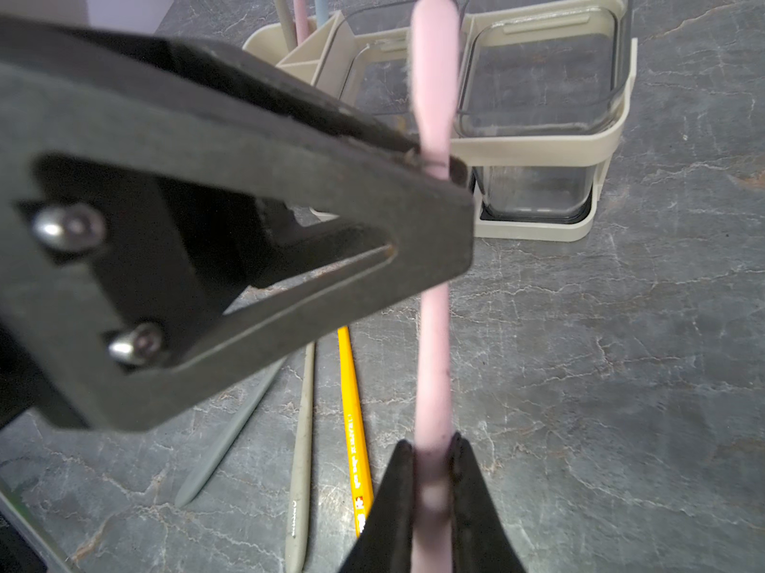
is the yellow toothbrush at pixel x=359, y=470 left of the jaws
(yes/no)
yes
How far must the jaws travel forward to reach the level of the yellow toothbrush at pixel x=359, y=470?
The approach depth from the fingertips to the yellow toothbrush at pixel x=359, y=470 is about 72 mm.
